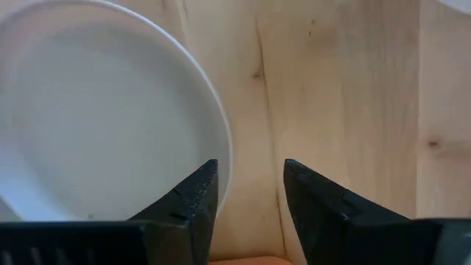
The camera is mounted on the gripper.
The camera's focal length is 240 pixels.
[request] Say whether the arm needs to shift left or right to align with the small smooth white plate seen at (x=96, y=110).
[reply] Confirmed: left.
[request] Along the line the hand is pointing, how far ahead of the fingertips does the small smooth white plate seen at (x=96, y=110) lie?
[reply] 7.1 centimetres from the fingertips.
